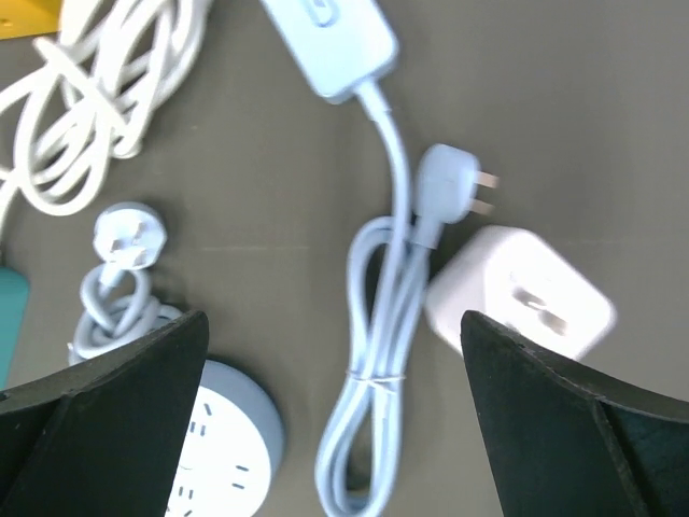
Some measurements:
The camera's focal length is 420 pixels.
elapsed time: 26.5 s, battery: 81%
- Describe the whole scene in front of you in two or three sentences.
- A grey surface is spread with electrical items, including a bundled pale cord with a plug in the middle, a white block-shaped adapter to its right and a round power strip with its own coiled cord at the lower left. A tangle of white cable lies at the upper left, with parts of a yellow object and a teal object at the left edge. Two dark gripper fingers reach in from the bottom corners.
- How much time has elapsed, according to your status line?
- The elapsed time is 26.5 s.
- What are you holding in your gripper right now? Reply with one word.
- Nothing
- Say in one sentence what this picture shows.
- Several power strips, plugs and bundled cables lie on a grey surface, with the two dark fingers of a gripper in the foreground.
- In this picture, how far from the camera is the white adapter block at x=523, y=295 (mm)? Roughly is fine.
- Around 176 mm.
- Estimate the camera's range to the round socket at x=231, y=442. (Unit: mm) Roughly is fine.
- Depth: 236 mm.
